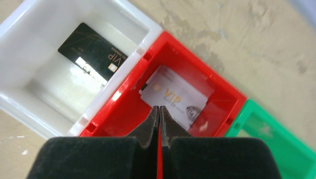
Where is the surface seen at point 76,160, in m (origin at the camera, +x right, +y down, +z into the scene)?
(-0.017, 0.013, 0.032)

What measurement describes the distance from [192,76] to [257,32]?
164 mm

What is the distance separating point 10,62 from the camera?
0.172 metres

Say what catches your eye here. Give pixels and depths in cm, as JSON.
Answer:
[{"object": "black card", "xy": [93, 50], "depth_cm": 23.0}, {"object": "pale card", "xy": [177, 97], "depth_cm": 24.0}]

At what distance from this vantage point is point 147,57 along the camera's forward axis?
165mm

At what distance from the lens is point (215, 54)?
261 mm

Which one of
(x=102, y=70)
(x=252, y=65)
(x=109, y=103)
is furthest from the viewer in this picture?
(x=252, y=65)

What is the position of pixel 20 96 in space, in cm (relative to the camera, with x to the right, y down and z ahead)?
(-17.1, 0.5, 19.5)

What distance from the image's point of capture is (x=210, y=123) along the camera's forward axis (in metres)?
0.197

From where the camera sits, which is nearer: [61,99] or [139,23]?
[139,23]

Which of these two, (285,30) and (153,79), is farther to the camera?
(285,30)

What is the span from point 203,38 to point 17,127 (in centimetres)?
29.8

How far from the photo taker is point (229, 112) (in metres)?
0.176

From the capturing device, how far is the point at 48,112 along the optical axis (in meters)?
0.207

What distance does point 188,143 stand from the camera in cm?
3.4

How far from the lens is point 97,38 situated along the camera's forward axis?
0.231 metres

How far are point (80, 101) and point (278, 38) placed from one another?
1.117ft

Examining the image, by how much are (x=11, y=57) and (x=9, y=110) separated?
0.191 feet
